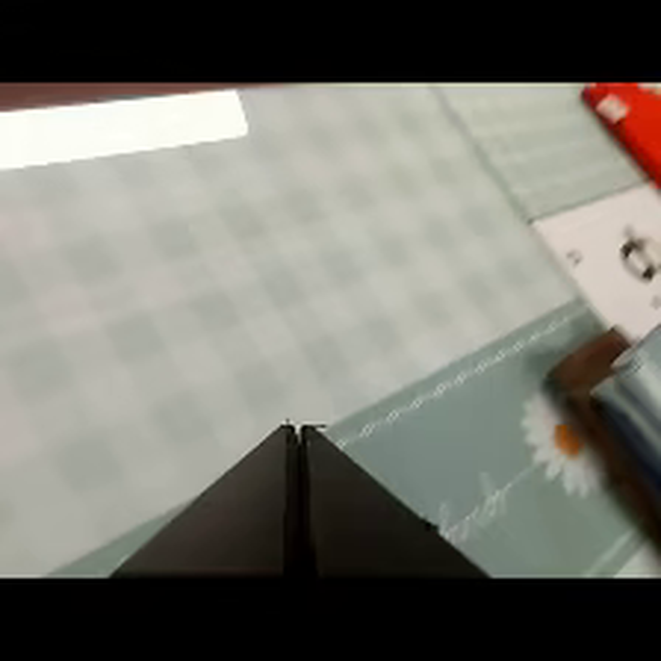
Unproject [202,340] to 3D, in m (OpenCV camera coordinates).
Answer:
(-0.087, -0.001, 0.582)

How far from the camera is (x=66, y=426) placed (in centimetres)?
49.8

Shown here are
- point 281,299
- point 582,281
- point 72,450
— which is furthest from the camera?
point 582,281

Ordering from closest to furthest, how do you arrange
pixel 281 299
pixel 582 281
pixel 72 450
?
pixel 72 450 → pixel 281 299 → pixel 582 281

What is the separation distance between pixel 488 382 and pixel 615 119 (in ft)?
1.813

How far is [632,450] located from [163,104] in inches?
22.42

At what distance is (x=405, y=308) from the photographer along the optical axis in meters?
0.702

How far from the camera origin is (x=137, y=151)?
62.1cm

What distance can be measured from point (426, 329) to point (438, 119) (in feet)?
0.968

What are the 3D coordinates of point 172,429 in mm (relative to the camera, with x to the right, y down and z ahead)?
(-102, 66, 535)

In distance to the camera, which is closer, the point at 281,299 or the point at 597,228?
the point at 281,299

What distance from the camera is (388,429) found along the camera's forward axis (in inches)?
24.89

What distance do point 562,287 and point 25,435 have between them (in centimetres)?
61.8

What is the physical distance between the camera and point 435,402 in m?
0.673

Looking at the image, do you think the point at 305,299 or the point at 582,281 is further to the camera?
the point at 582,281

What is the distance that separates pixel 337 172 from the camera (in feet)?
2.400

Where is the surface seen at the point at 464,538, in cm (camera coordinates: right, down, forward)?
(13.7, 17.2, 61.9)

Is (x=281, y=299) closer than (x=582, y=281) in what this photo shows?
Yes

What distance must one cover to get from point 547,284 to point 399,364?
258 mm

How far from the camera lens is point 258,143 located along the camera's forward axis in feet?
2.278

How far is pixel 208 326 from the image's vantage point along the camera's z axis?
590 mm

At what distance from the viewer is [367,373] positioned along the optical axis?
65.0 cm

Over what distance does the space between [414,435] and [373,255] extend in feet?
0.612
